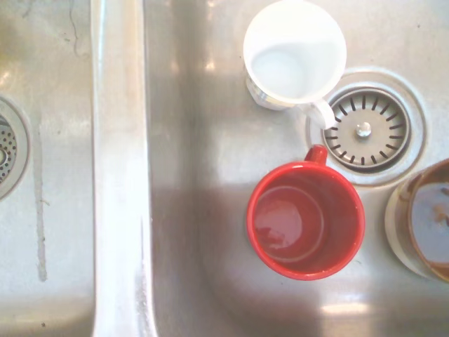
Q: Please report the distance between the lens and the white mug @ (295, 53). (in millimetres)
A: 399 mm
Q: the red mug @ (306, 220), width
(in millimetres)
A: 92 mm
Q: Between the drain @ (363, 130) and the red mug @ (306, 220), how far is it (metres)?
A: 0.106 m
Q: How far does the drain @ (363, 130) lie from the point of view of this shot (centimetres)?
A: 41.7 cm
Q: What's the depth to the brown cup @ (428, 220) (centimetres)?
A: 39.6 cm
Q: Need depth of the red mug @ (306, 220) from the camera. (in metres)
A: 0.406 m
